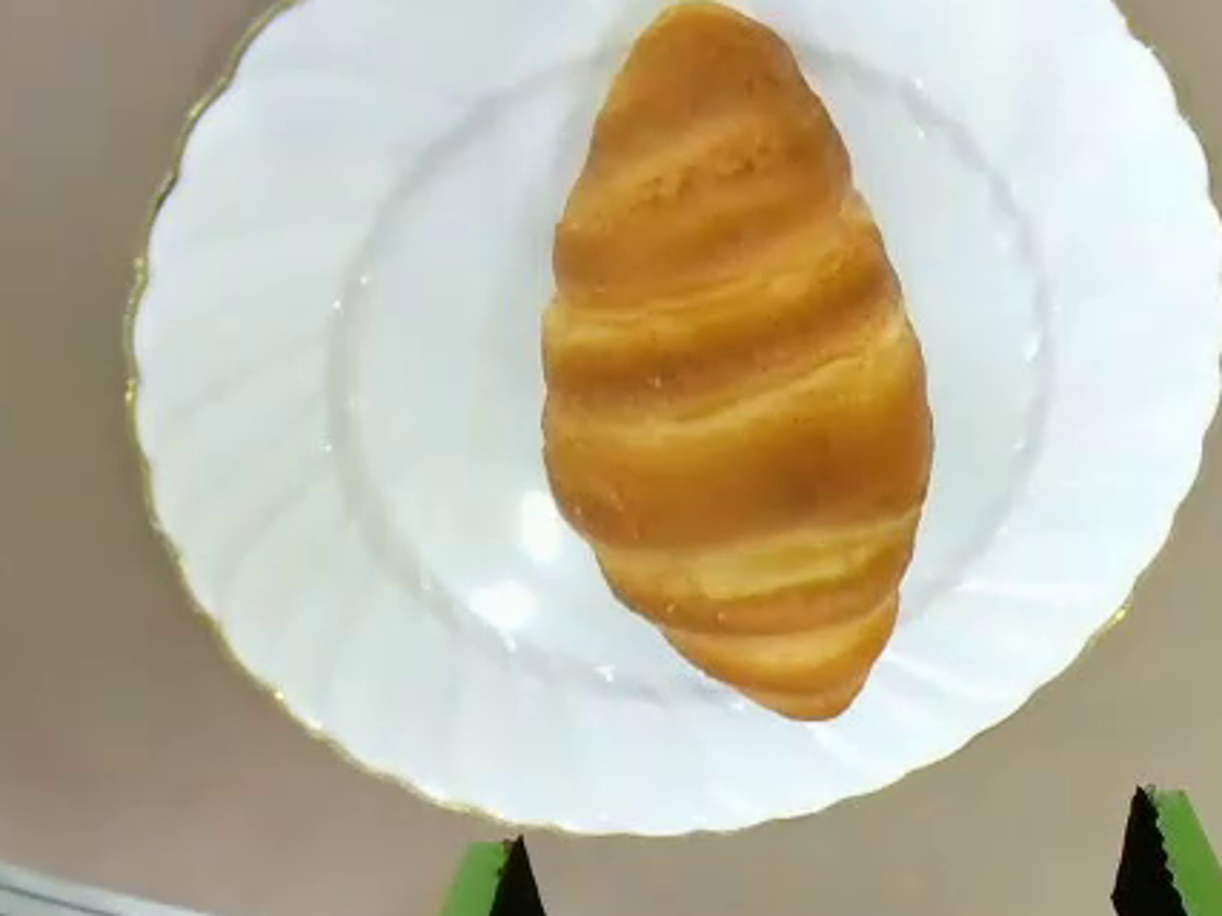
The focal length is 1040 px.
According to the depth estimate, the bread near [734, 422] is 6 inches from the camera.
